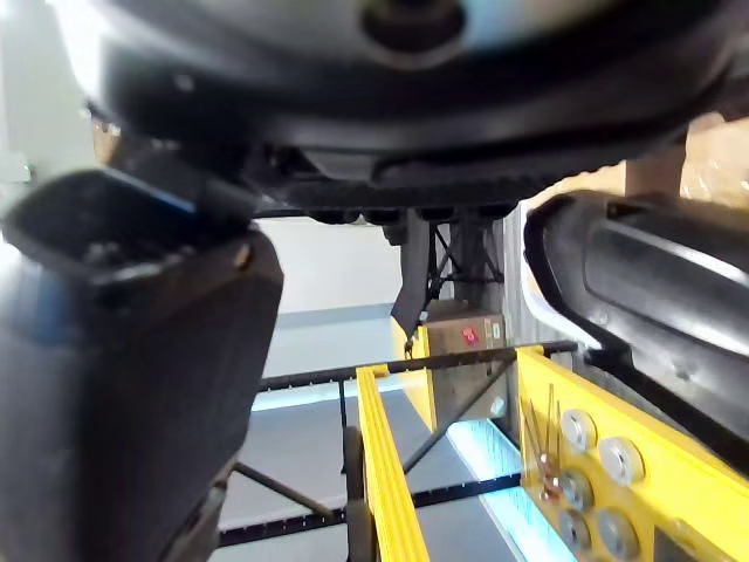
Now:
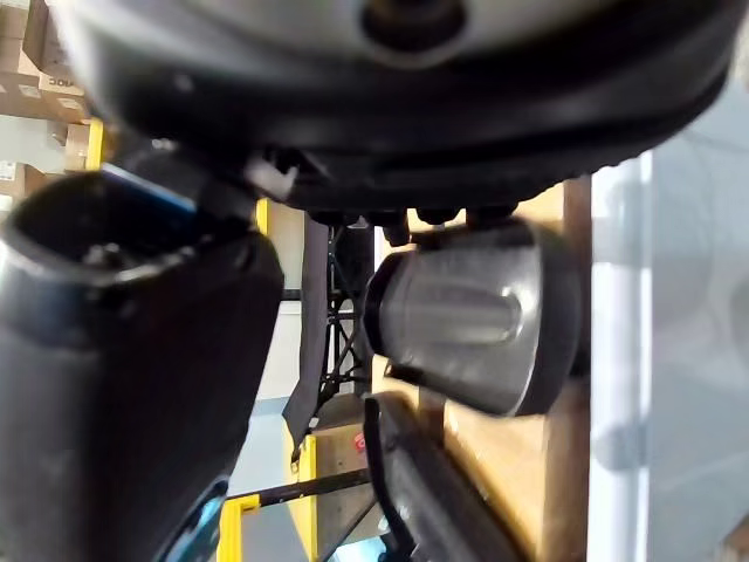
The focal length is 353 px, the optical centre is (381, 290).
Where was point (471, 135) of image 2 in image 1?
on the gripper
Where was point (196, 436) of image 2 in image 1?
on the gripper
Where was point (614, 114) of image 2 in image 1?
on the gripper
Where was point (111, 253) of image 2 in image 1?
on the gripper
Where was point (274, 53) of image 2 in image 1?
on the gripper
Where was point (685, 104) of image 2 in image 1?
on the gripper
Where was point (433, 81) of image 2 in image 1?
on the gripper
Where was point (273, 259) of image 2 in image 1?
on the gripper
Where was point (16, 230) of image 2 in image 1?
on the gripper
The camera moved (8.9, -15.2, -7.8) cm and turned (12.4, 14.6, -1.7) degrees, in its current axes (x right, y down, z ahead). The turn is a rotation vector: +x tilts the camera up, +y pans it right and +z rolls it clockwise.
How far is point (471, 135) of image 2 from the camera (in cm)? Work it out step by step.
In image 1: it moves with the camera, so can't triangulate
Depth ≈ 5.4 cm
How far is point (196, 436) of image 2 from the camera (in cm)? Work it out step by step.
In image 1: it moves with the camera, so can't triangulate
Depth ≈ 5.8 cm
